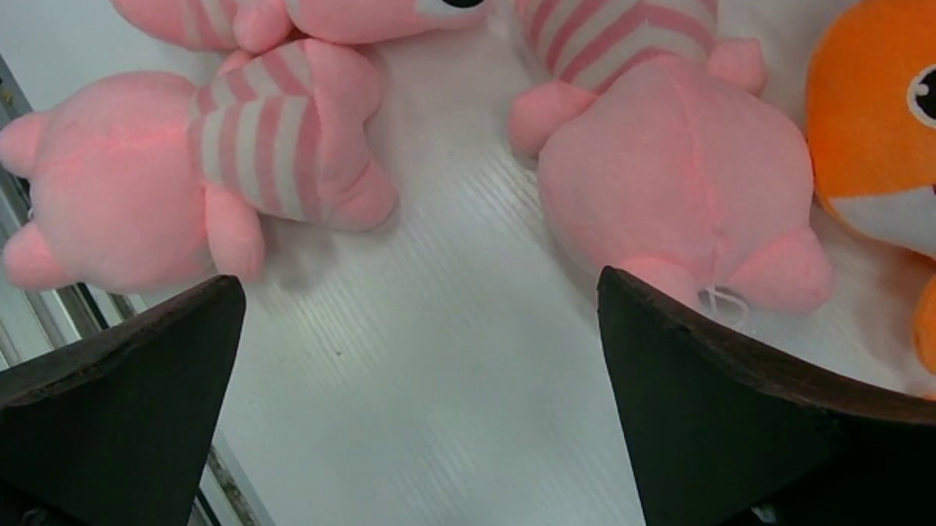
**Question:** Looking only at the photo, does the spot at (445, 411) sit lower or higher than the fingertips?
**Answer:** lower

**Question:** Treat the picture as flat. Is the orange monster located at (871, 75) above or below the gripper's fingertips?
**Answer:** above

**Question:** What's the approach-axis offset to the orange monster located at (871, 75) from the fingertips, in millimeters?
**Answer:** ~104mm

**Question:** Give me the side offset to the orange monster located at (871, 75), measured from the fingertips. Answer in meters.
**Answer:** right 0.169m

